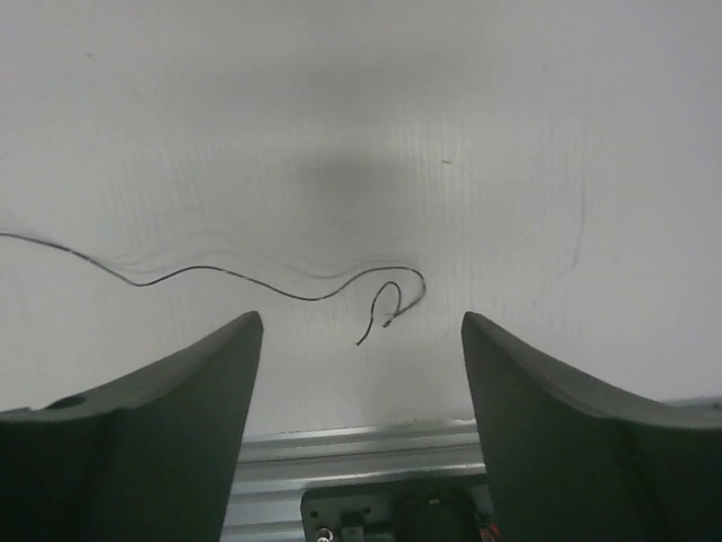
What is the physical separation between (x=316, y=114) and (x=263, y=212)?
7.0 cm

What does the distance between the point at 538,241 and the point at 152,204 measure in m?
0.256

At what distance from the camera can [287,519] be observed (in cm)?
34.4

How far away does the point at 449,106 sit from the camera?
281 mm

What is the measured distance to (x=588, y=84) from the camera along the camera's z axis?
0.282 meters

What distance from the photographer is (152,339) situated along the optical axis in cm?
30.9

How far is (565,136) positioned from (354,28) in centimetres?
14.8

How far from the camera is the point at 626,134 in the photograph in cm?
29.0

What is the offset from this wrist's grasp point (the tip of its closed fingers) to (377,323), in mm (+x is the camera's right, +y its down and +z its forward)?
(8, 22, 166)

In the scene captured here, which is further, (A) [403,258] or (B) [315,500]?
(B) [315,500]

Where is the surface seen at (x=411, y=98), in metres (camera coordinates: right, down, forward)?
(0.027, -0.104, 0.278)

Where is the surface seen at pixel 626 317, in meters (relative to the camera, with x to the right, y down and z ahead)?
(0.187, 0.037, 0.323)

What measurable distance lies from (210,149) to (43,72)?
0.105 meters

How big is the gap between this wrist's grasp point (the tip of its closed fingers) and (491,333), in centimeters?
4.4

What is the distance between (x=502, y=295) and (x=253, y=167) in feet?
0.620

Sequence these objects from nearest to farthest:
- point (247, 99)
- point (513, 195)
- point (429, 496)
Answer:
1. point (247, 99)
2. point (513, 195)
3. point (429, 496)

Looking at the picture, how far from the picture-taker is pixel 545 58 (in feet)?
0.908

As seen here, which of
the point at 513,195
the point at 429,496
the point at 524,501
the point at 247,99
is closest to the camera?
the point at 524,501

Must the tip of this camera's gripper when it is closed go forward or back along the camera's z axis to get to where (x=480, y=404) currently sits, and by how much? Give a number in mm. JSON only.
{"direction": "back", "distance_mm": 18}

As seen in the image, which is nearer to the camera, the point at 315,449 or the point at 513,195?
the point at 513,195

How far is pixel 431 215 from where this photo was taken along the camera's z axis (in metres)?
0.297

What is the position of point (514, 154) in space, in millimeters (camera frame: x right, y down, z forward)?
(95, -73, 290)

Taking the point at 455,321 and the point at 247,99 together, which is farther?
the point at 455,321

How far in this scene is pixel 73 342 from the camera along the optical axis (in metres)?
0.307

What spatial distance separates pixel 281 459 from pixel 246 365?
9.27 inches

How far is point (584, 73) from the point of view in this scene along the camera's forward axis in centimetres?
28.0

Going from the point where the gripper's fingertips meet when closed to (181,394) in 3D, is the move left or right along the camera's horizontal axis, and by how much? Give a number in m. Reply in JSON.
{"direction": "left", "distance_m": 0.036}
